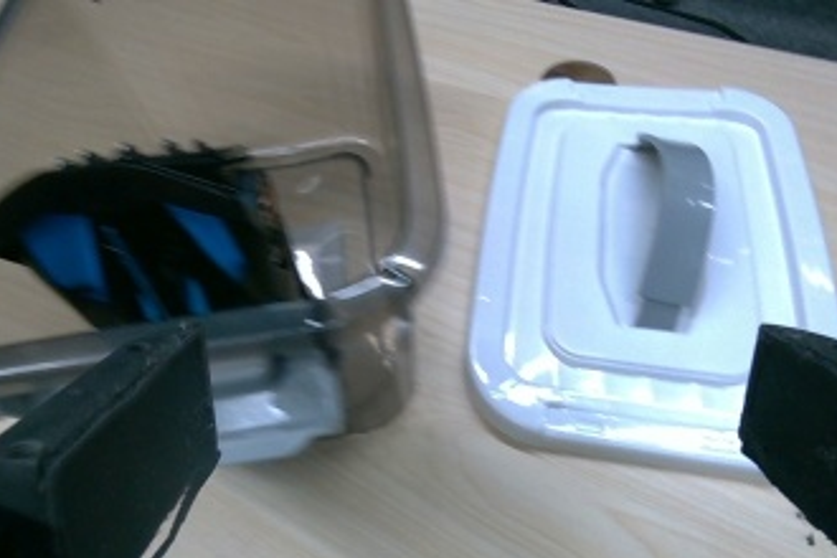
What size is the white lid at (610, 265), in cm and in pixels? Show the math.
Actual span ≈ 17.3 cm
Edge pixels: (483, 250), (835, 293)
Span in the image = √((835 - 483)² + (293 - 250)²) = 355 px
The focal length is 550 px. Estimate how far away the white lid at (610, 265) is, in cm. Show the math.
Depth = focal length · actual span / span in the image = 550 · 17.3 / 355 = 26.8 cm
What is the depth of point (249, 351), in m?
0.135
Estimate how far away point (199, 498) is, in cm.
24.0
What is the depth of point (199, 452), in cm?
8.1
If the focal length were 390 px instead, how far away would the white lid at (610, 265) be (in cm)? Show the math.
Depth = focal length · actual span / span in the image = 390 · 17.3 / 355 = 19.0 cm
